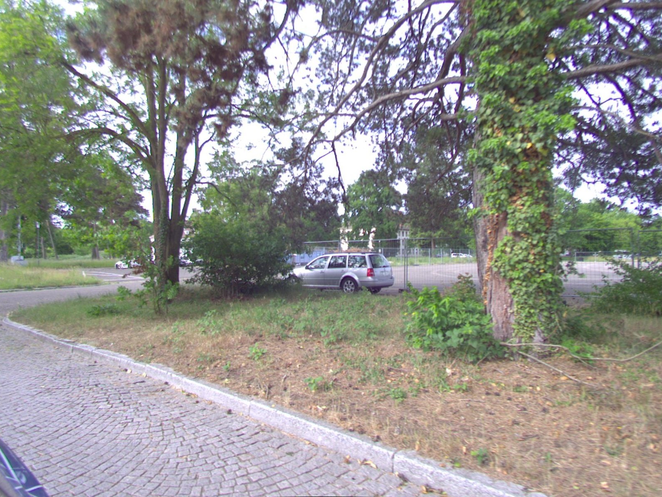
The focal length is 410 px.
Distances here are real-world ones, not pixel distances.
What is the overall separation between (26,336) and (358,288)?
8.83m

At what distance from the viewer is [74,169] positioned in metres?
11.0

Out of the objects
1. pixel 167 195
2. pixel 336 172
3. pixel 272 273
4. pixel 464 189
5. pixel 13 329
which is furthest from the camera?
pixel 464 189

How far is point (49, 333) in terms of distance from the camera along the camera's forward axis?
7873mm

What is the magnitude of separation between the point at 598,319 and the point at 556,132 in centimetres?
240

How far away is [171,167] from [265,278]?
450 cm

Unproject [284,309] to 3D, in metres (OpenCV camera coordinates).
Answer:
(-1.03, 1.30, 9.16)

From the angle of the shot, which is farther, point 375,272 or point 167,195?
point 375,272

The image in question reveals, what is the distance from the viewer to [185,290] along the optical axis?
12.6 m

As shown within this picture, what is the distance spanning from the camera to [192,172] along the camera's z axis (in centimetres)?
1323

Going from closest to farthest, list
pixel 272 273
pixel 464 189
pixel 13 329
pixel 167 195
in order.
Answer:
pixel 13 329 → pixel 167 195 → pixel 272 273 → pixel 464 189

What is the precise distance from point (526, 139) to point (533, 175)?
374 mm

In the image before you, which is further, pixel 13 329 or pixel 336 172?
pixel 336 172

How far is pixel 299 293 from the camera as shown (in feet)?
40.6

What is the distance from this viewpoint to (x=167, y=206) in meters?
10.7

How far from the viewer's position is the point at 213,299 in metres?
12.4

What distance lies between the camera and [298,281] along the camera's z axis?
1430 cm

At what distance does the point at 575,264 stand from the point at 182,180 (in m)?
10.9

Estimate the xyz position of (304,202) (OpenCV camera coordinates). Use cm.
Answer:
(-71, -121, 1122)

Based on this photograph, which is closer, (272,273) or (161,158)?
(161,158)

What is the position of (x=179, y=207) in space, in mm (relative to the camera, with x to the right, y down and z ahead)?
(-4456, -1174, 12065)

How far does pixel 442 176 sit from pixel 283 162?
17.7 feet

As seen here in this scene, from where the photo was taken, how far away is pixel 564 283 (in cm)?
439
